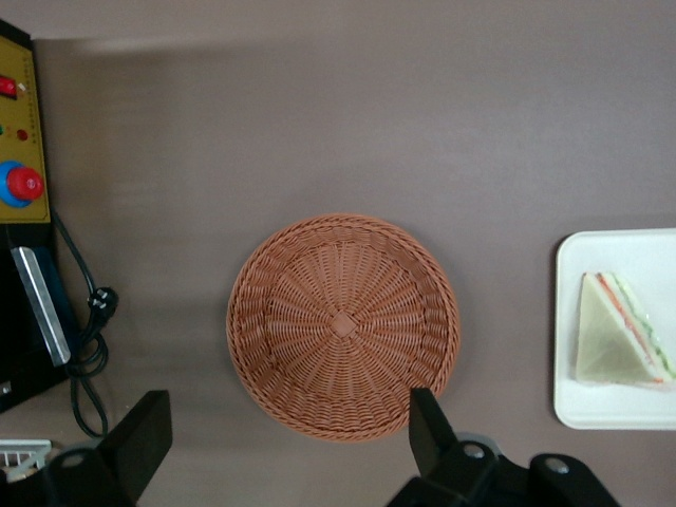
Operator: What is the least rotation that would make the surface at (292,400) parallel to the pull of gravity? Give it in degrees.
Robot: 34
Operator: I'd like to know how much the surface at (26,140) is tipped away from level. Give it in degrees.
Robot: 90
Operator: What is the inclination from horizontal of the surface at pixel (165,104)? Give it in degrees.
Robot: 0
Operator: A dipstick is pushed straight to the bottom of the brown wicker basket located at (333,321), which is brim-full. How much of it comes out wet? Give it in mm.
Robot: 45
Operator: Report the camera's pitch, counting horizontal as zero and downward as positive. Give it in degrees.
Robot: 83
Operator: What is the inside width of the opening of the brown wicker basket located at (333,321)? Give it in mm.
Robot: 275
